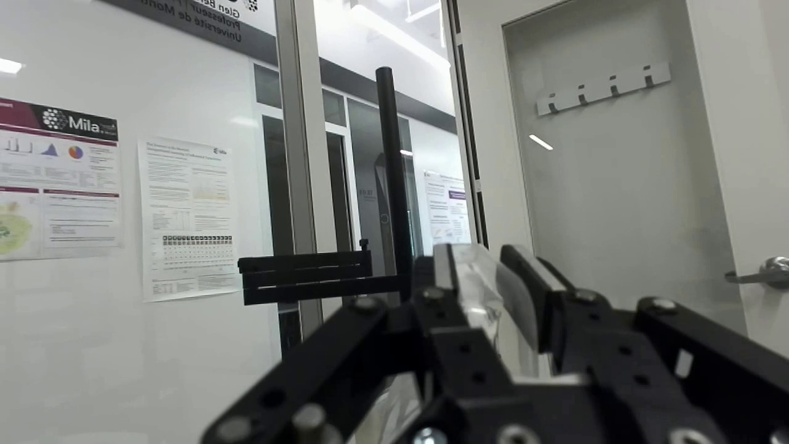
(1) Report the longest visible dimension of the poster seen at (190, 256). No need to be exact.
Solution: 0.8 m
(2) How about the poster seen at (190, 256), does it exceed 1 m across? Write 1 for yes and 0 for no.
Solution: 0
